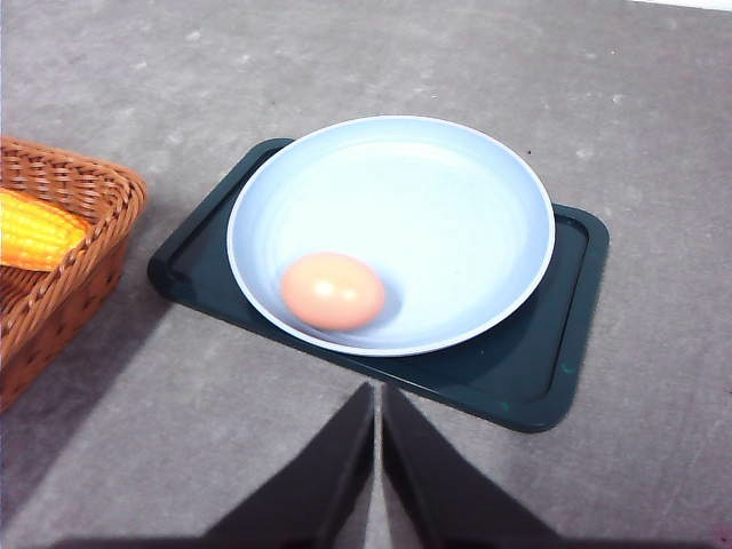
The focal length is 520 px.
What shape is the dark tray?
Rectangular with rounded corners
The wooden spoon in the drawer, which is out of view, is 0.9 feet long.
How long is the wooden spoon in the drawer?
0.9 feet
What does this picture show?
An egg sits on a pale blue plate on a dark tray, with a brown basket holding yellow corn at the left, all on a grey surface.
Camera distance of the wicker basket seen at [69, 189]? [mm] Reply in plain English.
The photo places the wicker basket seen at [69, 189] at a depth of 326 millimetres.
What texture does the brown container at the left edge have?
A woven, wicker-like texture
